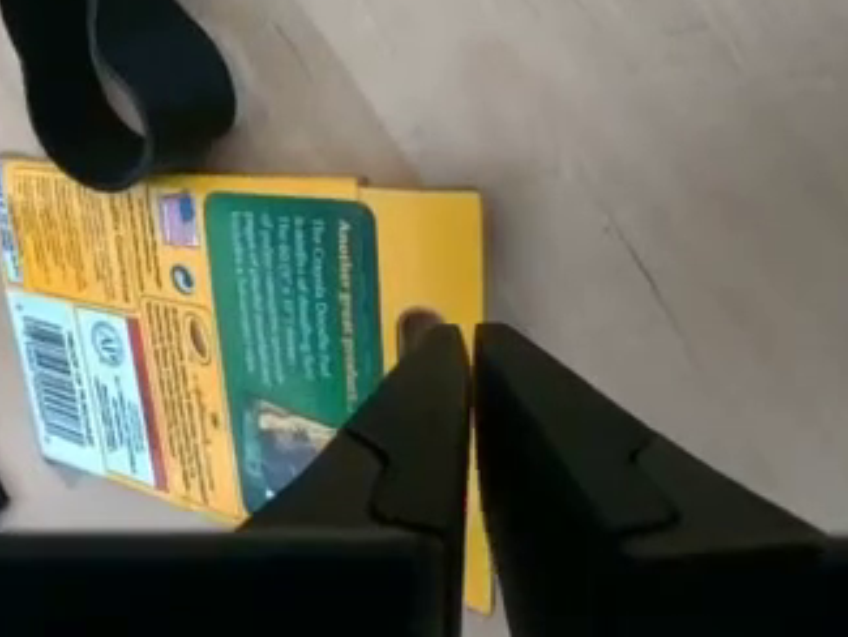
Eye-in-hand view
The TCP must translate sideways to align with the green label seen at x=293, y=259, by 0.025 metres to the left.
The forward distance from the fingertips along the gripper's pointing direction to the green label is 0.030 metres.
